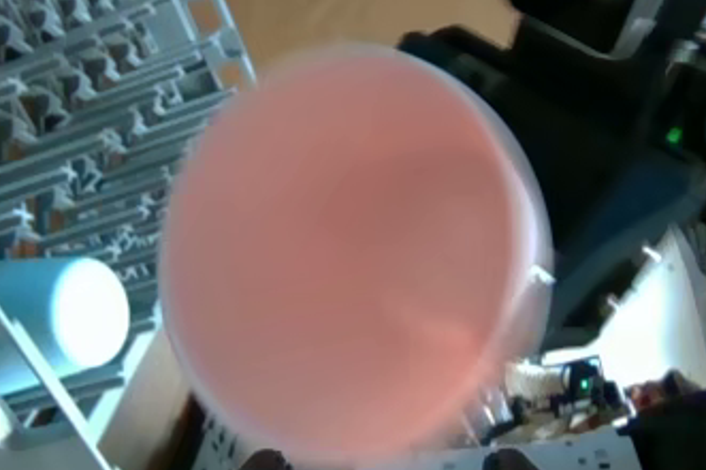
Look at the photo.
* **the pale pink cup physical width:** 6.7 centimetres
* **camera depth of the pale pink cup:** 11.5 centimetres
